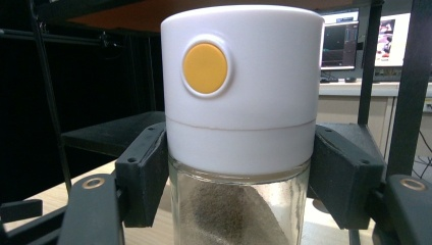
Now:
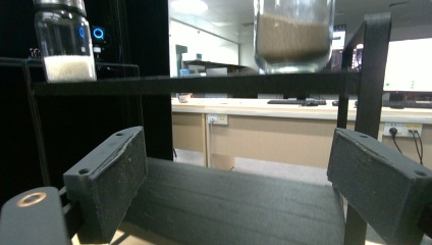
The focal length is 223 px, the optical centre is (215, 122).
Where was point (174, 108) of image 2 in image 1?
hidden
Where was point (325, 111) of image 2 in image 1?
[337, 86]
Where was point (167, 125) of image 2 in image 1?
hidden
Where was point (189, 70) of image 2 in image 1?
hidden
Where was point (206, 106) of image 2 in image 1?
hidden
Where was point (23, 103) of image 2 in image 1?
[33, 78]
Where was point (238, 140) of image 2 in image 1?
hidden
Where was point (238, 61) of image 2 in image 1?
hidden
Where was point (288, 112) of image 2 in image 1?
hidden
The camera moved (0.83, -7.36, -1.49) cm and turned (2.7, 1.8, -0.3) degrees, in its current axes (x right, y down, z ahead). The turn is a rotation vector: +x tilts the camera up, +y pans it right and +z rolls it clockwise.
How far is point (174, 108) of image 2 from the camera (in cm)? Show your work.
Match in image 1: hidden, so can't triangulate
Estimated depth ≈ 168.4 cm
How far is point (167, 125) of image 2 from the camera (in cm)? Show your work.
Match in image 1: hidden, so can't triangulate
Estimated depth ≈ 156.2 cm
